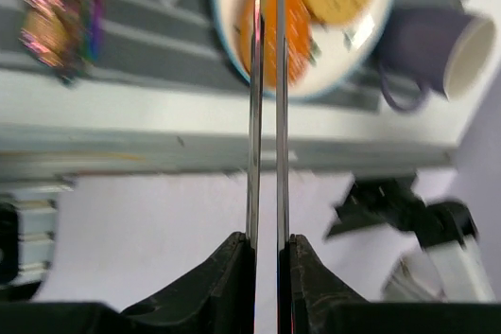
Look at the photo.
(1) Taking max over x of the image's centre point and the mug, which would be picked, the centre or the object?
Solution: the object
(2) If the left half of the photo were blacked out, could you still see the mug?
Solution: yes
